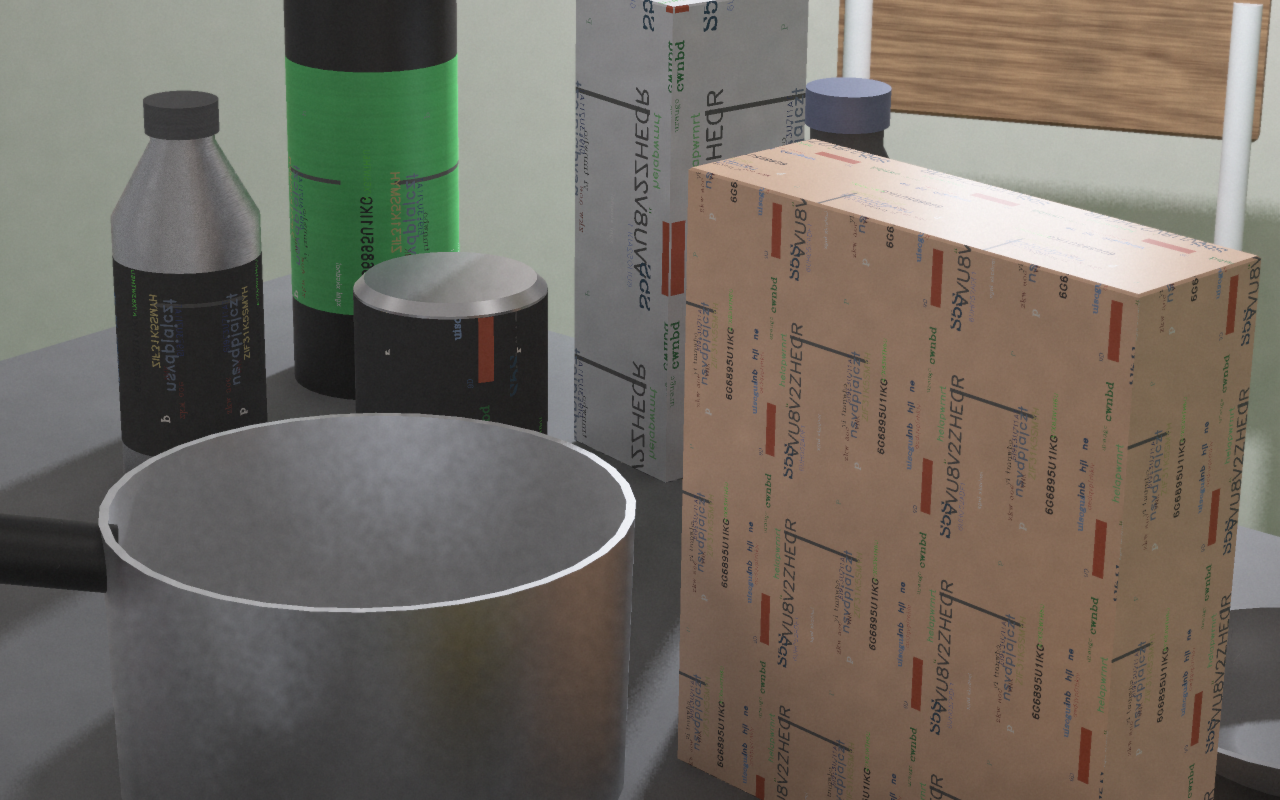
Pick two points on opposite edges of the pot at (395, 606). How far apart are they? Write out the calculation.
Actual size ≈ 16.3 cm
Opposite edges: (105, 606), (630, 606)
Apparent size = 630 − 105 = 525 px
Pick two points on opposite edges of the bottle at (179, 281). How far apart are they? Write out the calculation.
Actual size ≈ 5.9 cm
Opposite edges: (114, 284), (262, 278)
Apparent size = √((262 − 114)² + (284 − 278)²) = 148 px
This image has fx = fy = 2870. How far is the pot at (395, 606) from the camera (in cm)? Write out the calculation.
Depth = focal length × actual size / apparent size = 2870 × 16.3 / 525 = 89.1 cm
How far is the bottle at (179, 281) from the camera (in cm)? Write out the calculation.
Depth = focal length × actual size / apparent size = 2870 × 5.9 / 148 = 114.4 cm
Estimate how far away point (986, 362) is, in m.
0.81
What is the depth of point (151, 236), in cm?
114.1
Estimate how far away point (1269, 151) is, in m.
3.31
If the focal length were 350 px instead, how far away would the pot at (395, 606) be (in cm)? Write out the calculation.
Depth = focal length × actual size / apparent size = 350 × 16.3 / 525 = 10.9 cm
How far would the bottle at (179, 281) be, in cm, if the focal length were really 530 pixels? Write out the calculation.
Depth = focal length × actual size / apparent size = 530 × 5.9 / 148 = 21.1 cm
